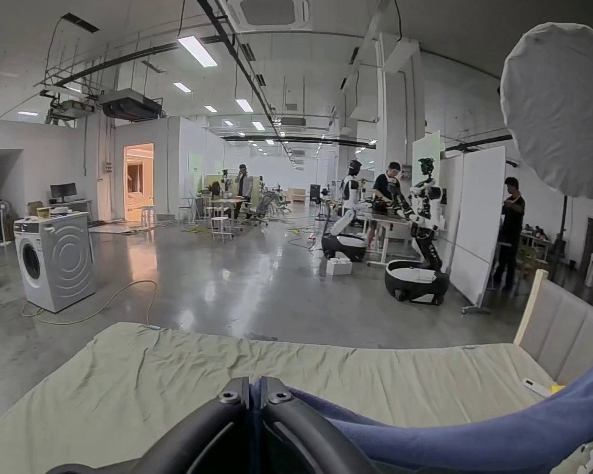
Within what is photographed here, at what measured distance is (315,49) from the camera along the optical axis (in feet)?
18.014

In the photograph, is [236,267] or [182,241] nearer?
[236,267]

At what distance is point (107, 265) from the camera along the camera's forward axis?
9.609ft

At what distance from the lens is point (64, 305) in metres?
1.600

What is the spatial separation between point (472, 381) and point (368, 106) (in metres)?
7.107

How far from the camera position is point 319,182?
23.319 feet

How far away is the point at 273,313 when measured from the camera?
7.261ft

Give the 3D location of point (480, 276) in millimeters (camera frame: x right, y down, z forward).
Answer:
(2075, 364, 2453)

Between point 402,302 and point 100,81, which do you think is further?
point 100,81

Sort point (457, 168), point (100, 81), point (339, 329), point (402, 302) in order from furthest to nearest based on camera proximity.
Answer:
point (100, 81), point (457, 168), point (402, 302), point (339, 329)

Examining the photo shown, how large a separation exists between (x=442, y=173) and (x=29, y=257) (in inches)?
208.76

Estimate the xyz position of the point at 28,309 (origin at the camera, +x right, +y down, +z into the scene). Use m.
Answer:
(-2.463, 0.608, 1.448)

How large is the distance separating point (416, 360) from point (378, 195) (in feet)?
11.534

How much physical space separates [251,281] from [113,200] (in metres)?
5.901

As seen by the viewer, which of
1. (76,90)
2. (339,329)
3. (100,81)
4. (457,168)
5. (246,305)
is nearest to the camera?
(339,329)

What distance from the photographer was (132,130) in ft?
19.731

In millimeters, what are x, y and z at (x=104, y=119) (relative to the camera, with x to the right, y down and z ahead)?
(-5096, -3480, 5425)

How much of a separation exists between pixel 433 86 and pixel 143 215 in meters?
8.257

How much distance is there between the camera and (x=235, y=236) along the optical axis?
5.245 metres

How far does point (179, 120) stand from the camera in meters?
6.059

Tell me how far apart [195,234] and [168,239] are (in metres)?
0.676

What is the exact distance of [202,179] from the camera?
23.645 ft
